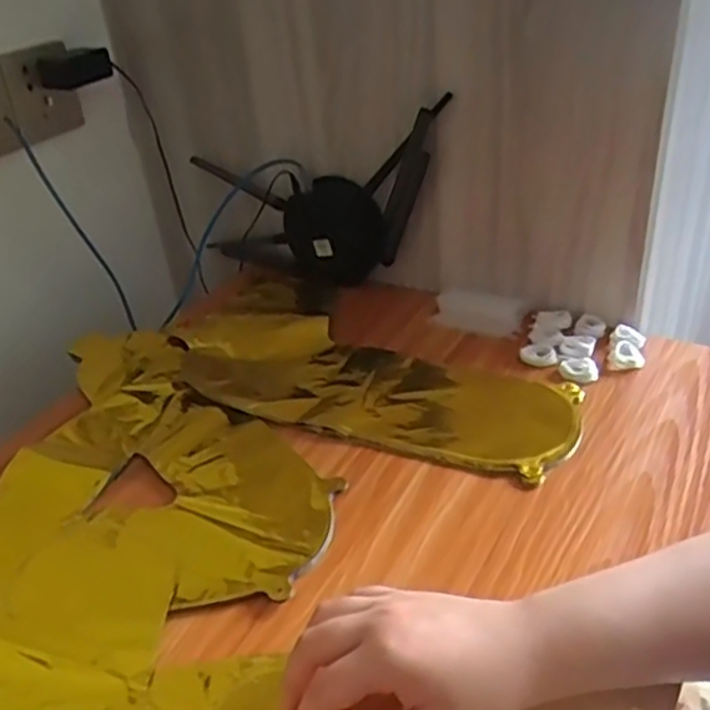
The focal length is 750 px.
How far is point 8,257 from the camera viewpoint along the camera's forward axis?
0.787 meters

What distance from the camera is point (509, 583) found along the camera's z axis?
18.71 inches

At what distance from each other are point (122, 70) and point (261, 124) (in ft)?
0.602

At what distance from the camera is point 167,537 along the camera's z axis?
0.529 meters

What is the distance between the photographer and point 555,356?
2.221 ft

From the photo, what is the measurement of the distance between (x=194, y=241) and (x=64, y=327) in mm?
203

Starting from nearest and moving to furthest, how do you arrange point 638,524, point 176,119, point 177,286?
point 638,524, point 176,119, point 177,286

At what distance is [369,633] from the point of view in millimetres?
383

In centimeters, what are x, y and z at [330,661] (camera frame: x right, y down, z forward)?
(-1.3, 16.3, 38.9)

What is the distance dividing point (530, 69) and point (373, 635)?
1.562 feet

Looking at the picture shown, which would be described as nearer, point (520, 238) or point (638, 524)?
point (638, 524)

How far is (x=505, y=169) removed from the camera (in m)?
0.695

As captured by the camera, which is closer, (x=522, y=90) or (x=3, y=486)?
(x=3, y=486)

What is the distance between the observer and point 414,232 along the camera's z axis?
0.771 meters

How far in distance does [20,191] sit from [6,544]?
396 millimetres

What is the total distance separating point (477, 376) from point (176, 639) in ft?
1.126

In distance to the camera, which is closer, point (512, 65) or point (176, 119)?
point (512, 65)

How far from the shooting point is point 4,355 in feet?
2.645

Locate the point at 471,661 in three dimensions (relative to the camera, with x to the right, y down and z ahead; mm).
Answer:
(59, 157, 378)

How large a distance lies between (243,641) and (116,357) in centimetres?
37.5

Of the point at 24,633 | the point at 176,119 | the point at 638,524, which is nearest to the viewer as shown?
the point at 24,633

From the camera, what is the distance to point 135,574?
0.499 meters

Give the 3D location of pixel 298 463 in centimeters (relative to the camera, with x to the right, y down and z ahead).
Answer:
(-4.4, 8.5, 57.7)
